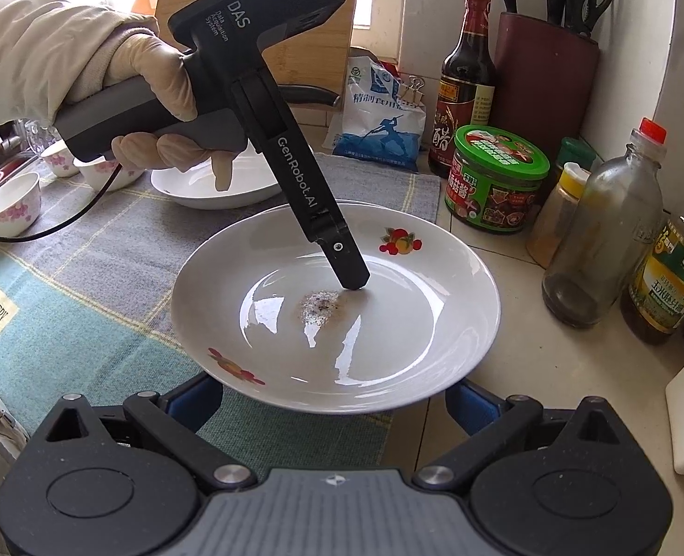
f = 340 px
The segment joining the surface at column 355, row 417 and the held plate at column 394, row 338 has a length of 6.0 cm.
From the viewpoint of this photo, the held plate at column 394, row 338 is 16.0 cm away.
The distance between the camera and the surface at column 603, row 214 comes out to 19.2 cm.
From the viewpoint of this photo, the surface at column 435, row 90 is 45.6 cm away.
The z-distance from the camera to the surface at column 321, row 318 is 16.5 cm.
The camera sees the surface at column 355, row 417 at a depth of 18.7 cm.
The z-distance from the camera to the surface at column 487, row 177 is 29.9 cm.
